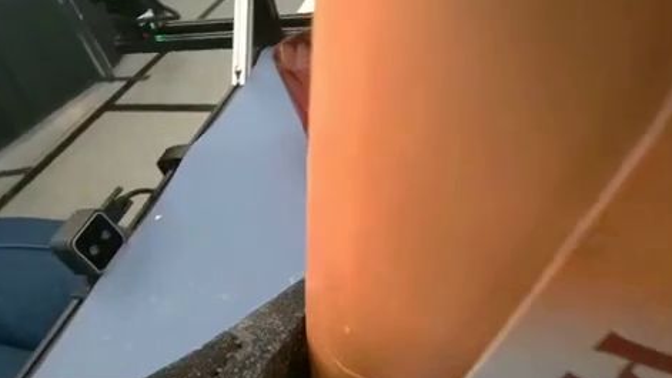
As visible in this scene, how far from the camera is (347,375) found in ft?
0.238

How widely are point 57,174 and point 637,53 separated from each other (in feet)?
8.260

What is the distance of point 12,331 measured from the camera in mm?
532

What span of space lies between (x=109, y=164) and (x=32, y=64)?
2.525 ft

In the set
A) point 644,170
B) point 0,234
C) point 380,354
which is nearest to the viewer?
point 644,170

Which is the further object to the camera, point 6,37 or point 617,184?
point 6,37

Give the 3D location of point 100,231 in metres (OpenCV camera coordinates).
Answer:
(-0.211, 0.039, 0.428)

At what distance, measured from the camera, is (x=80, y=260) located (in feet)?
1.346

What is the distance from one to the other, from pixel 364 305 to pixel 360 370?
13 mm

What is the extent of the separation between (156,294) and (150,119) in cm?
221.9

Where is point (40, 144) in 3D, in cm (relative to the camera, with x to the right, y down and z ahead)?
(-148.5, -22.0, 243.9)

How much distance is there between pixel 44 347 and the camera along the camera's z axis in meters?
0.391

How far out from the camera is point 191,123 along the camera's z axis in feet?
7.584

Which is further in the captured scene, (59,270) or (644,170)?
(59,270)

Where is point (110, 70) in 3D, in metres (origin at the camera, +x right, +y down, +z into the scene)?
(-1.317, -0.692, 2.830)

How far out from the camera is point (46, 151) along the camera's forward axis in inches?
93.61

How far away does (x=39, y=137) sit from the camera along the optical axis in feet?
8.220

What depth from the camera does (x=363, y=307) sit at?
6.3 cm

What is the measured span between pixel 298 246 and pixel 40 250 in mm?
348

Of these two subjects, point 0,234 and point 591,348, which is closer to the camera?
point 591,348

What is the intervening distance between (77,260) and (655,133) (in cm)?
45.3

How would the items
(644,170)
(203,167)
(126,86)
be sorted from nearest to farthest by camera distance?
(644,170), (203,167), (126,86)

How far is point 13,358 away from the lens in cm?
51.2
